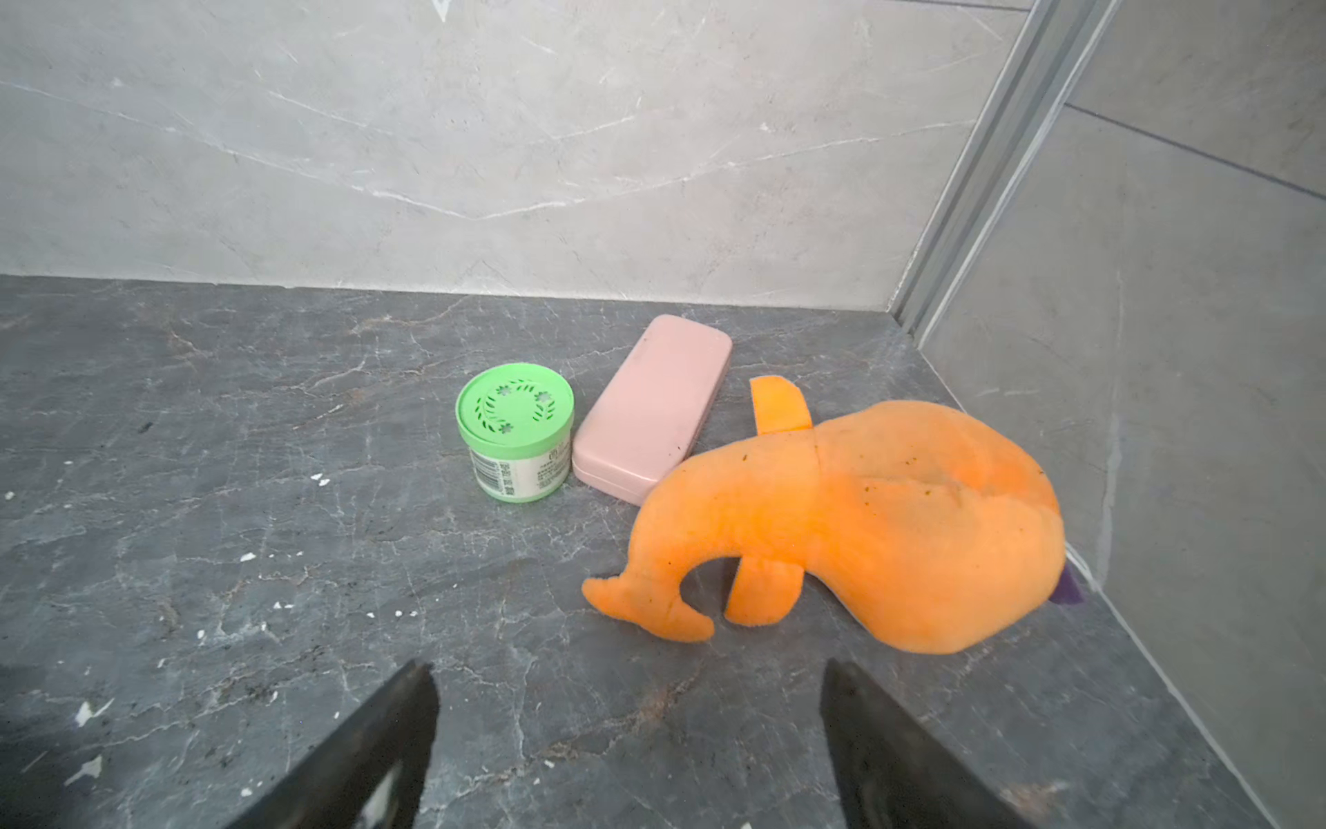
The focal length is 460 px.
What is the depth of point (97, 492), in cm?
26.9
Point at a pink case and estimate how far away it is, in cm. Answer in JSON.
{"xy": [642, 424], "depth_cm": 29.6}
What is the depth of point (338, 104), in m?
0.355
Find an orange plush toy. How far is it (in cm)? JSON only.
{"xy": [895, 502], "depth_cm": 21.1}
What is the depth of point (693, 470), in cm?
24.9
